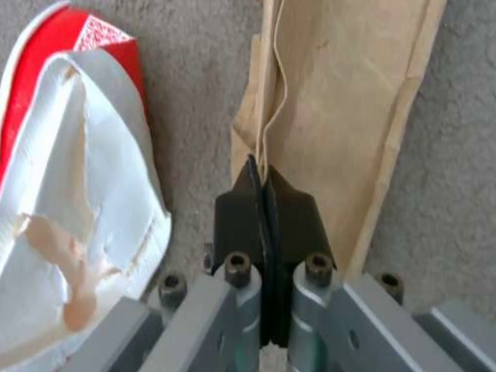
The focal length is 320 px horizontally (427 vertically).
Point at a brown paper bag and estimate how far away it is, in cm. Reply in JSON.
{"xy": [340, 56], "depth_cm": 15.4}
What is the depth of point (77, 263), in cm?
14.3
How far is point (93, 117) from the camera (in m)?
0.136
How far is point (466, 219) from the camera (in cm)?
13.6
